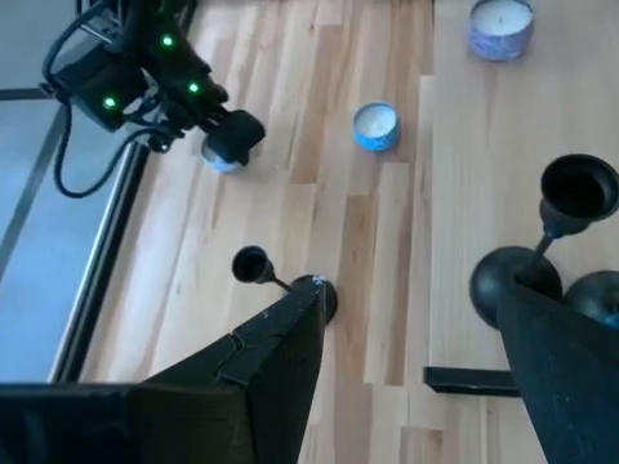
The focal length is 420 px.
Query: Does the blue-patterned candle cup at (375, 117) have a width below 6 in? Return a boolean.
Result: true
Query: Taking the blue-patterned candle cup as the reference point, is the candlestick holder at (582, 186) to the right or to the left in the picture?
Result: right
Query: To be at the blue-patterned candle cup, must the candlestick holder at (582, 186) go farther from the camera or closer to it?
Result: farther
